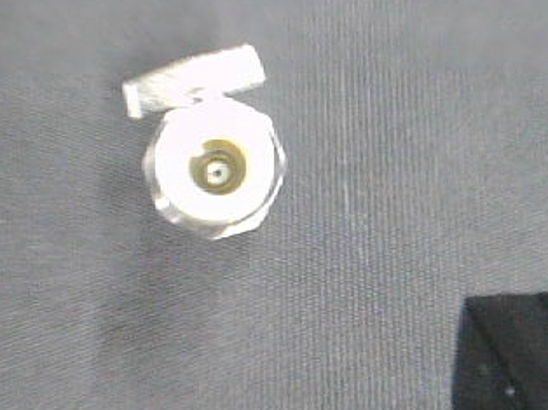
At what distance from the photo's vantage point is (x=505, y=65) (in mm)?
335

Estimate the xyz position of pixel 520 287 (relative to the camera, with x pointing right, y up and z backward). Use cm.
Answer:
(8.7, -2.8, -32.9)

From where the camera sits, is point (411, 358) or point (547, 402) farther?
point (411, 358)

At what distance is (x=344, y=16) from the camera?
33.1 cm

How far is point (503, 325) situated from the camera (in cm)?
10.6

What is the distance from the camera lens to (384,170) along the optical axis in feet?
1.076

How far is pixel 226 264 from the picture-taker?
12.68 inches

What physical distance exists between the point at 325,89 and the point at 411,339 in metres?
0.095

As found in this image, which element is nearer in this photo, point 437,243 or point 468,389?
point 468,389

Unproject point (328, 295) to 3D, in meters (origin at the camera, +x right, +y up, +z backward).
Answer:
(0.019, -0.032, -0.323)

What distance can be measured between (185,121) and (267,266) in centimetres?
8.0

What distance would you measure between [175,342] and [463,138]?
5.12 inches

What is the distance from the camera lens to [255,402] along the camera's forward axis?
319mm

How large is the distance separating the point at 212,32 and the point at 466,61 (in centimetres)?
9.6

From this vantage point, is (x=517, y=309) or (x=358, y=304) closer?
(x=517, y=309)

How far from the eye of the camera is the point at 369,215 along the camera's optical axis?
32.6 centimetres

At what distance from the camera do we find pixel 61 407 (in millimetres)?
315

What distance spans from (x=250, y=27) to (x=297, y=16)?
19mm

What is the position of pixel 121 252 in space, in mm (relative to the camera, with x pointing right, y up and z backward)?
(-57, -18, -320)

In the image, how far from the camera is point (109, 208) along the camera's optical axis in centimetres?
32.0

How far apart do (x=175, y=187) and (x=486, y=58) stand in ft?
0.452
